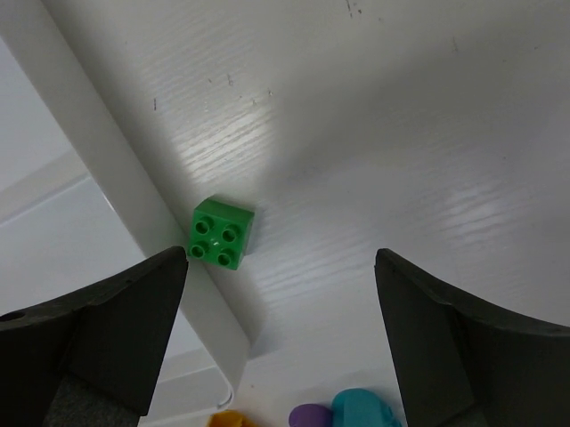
the small green brick @ column 220, row 230 distance from fingertips	62 mm
